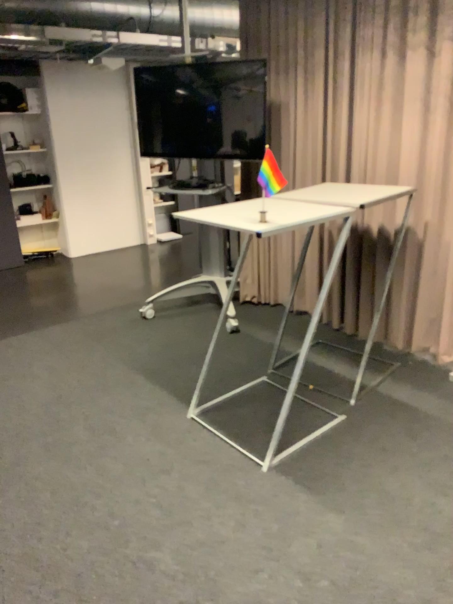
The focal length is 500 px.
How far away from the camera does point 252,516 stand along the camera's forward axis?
1983 millimetres

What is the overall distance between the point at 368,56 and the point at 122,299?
107 inches

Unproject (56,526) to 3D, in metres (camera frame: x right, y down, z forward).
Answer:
(-0.67, 0.91, 1.97)

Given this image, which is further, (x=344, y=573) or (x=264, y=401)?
(x=264, y=401)

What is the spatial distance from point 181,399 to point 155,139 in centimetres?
205

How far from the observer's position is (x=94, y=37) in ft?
13.6

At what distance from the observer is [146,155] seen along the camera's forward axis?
3.82 meters

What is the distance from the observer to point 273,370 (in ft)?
10.3

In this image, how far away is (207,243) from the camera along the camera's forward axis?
4.18 m

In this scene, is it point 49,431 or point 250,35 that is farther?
point 250,35

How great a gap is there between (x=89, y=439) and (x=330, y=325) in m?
1.89

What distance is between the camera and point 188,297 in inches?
173

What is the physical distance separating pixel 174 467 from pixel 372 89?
7.92 feet

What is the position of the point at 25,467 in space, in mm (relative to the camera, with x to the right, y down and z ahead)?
(-930, 800, 2326)

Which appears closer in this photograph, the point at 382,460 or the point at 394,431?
the point at 382,460

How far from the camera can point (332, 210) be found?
2.25 meters

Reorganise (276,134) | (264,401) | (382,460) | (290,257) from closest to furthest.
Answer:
(382,460) < (264,401) < (276,134) < (290,257)

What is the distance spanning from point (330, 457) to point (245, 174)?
7.97 feet

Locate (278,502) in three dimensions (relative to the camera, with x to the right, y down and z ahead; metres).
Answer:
(0.22, 0.85, 2.05)

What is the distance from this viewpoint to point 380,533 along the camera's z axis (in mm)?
1868

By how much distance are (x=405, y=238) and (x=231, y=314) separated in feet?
3.99

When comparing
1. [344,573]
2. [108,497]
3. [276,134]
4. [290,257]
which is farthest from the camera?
[290,257]

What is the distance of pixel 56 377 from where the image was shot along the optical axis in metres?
3.14
